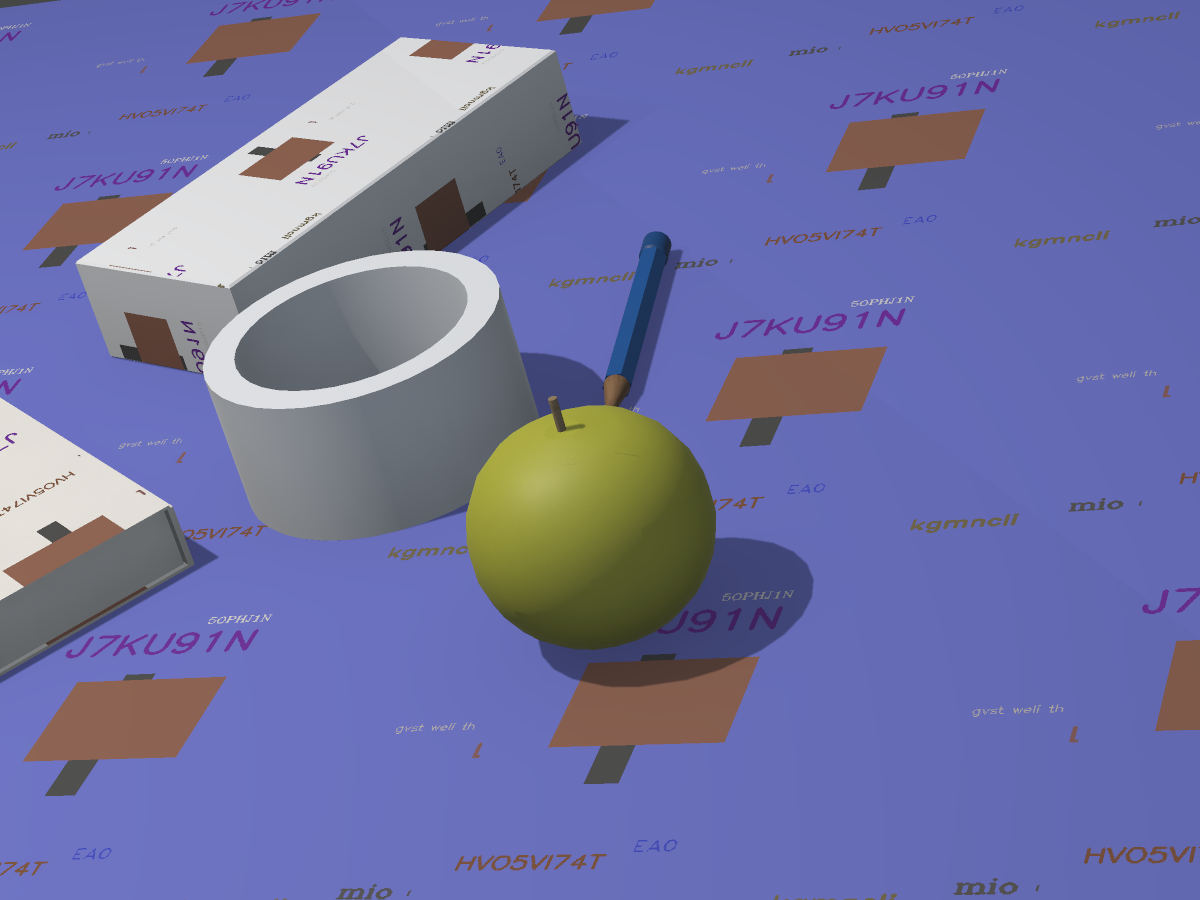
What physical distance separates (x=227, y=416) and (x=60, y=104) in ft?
1.398

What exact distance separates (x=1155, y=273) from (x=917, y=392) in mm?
90

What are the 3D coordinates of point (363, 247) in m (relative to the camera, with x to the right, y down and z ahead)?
(-0.083, -0.071, 1.102)

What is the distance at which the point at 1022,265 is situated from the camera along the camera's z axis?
39.88 inches

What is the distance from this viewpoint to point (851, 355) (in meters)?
0.991

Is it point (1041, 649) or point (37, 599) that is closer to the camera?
point (1041, 649)

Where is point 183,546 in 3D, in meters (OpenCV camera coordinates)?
(-0.129, 0.030, 0.978)

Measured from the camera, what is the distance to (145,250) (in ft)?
3.609

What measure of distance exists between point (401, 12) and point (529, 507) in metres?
0.544

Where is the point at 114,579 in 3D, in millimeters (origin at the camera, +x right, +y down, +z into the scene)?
(-149, 40, 970)

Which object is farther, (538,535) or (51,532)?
(51,532)

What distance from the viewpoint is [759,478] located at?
94.0 centimetres

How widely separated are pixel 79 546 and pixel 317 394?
0.087m

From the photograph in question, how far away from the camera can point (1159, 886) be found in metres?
0.735

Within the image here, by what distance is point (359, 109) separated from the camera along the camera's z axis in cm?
116.1

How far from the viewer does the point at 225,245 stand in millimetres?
1086

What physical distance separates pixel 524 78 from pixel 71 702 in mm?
332

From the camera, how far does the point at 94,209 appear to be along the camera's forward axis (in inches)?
49.13

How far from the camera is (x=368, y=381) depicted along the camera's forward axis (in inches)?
37.48
